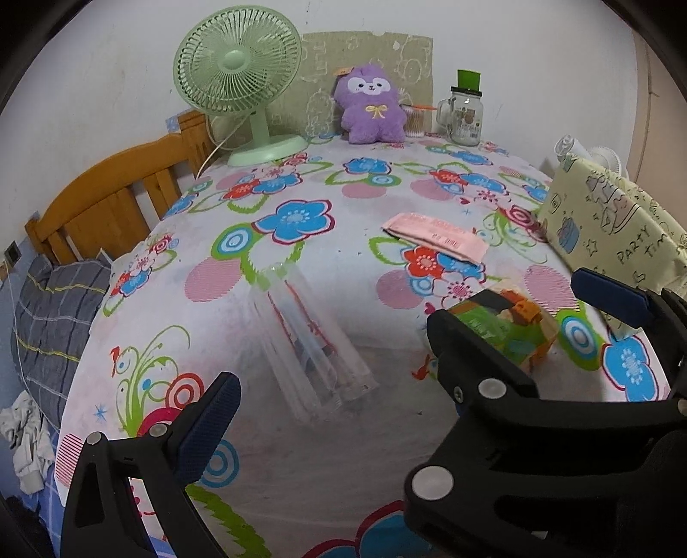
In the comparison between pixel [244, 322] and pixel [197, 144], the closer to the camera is pixel [244, 322].
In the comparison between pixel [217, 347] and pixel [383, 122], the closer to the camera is pixel [217, 347].
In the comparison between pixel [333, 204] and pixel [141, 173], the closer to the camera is pixel [333, 204].
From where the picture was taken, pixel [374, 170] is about 13.7 inches away.
